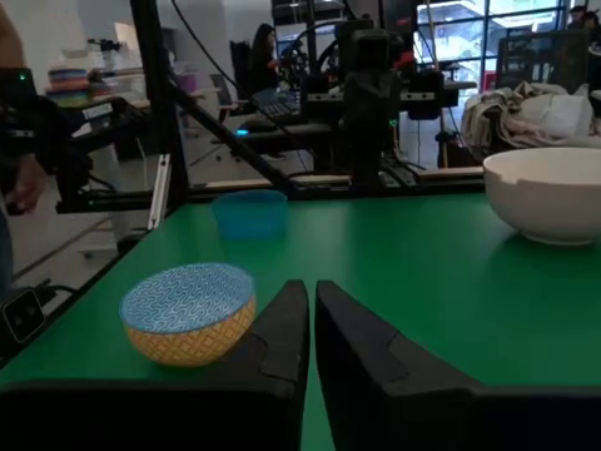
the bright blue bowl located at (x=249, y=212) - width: 11.0 centimetres
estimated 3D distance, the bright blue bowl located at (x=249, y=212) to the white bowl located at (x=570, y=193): 39.6 centimetres
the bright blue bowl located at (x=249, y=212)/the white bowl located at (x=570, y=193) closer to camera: the white bowl
